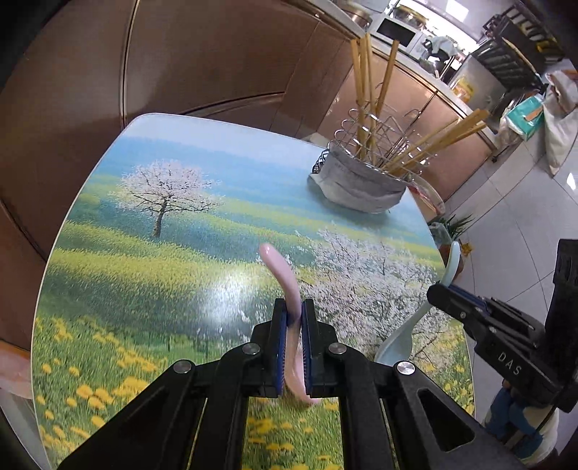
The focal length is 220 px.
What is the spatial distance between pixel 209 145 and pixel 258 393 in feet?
1.06

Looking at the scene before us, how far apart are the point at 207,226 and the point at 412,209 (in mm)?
403

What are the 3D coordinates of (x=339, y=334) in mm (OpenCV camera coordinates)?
(48, 91, 213)

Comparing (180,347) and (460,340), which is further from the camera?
(460,340)

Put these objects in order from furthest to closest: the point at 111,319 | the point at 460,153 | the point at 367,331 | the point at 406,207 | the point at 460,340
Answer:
the point at 460,153
the point at 406,207
the point at 460,340
the point at 367,331
the point at 111,319

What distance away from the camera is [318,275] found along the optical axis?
243mm

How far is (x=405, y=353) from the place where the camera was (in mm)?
189

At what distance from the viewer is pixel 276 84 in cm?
56.5

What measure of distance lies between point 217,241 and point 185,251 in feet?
0.11

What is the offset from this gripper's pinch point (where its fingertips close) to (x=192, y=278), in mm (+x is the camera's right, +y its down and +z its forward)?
(-92, -6, 56)

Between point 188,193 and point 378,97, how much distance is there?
25.7cm

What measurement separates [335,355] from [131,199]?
9.87 inches

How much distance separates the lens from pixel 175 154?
0.26 meters

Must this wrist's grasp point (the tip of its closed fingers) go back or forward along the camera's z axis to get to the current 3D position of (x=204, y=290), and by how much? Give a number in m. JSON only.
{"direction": "forward", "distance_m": 0.055}

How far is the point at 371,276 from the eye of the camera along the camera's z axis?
27.4 cm

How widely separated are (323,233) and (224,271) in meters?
0.14

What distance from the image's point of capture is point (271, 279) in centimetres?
21.7

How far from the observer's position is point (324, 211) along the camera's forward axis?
11.93 inches

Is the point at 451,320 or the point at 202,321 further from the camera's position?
the point at 451,320

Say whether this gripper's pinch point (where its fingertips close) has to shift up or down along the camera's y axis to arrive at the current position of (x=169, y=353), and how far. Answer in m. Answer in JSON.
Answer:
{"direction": "down", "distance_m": 0.052}

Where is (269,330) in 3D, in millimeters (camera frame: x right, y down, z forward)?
(-10, 35, 87)

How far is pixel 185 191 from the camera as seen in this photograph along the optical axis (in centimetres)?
23.2

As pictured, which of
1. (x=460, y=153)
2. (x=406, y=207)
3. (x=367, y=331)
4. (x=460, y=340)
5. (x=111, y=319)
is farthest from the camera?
(x=460, y=153)

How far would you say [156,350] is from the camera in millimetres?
141

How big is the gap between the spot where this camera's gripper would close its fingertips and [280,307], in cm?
2.8

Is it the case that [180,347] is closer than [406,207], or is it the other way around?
[180,347]

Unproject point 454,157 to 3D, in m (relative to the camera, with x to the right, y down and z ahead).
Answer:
(0.885, -0.488, 0.912)
